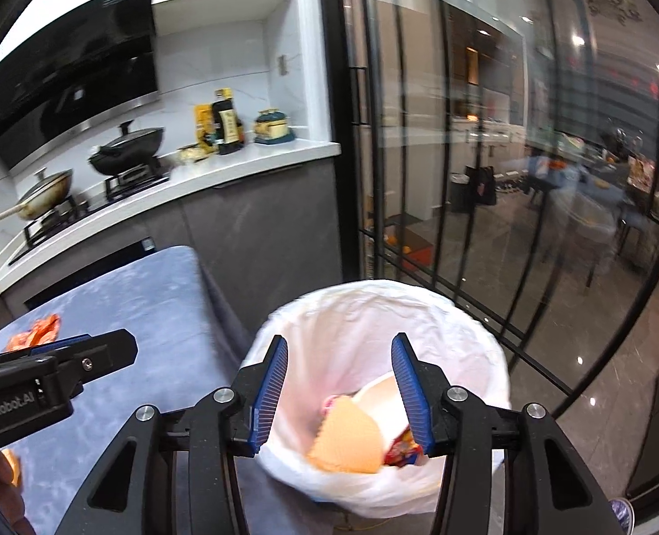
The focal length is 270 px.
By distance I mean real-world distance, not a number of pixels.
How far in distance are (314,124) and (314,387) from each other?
843 millimetres

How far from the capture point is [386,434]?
269mm

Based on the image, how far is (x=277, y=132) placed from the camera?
96.8cm

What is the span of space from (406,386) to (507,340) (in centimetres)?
62.1

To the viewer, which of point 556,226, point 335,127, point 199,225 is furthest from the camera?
point 335,127

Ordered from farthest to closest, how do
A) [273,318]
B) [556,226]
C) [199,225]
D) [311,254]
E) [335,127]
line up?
[311,254] → [335,127] → [199,225] → [556,226] → [273,318]

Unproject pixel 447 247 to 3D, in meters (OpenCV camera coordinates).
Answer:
(0.299, -0.052, 0.656)

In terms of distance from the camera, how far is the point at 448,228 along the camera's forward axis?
63.1cm

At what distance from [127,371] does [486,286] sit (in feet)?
2.282

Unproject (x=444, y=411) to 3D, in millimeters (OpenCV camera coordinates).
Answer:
(34, 42, 68)

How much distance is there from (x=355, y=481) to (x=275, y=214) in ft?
2.635

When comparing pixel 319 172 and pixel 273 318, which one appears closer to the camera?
pixel 273 318

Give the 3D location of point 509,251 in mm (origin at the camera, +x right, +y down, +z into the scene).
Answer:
(372, -36, 487)

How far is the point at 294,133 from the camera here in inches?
40.45

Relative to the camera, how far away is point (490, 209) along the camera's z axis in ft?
1.636

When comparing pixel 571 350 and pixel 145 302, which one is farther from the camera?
pixel 571 350

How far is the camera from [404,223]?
77.7cm

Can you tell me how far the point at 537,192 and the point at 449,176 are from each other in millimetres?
220

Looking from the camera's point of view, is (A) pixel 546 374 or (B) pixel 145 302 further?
(A) pixel 546 374

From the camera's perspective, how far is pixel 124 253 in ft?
2.142

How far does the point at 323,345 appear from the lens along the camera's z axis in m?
0.343

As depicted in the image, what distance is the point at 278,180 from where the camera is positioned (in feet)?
2.668

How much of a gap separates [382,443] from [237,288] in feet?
2.534
